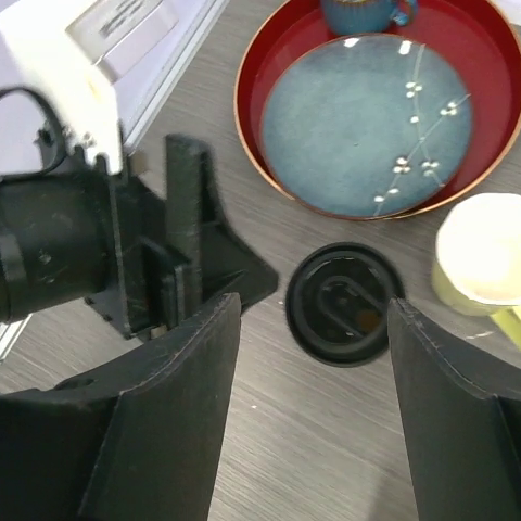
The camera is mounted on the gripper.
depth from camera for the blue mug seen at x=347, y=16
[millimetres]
Roughly 441 mm from the viewpoint.
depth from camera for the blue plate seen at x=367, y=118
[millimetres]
Roughly 443 mm from the viewpoint.
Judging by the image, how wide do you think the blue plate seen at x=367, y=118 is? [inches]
Probably around 8.2 in.
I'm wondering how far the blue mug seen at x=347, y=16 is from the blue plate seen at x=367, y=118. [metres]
About 0.109 m, straight-line.
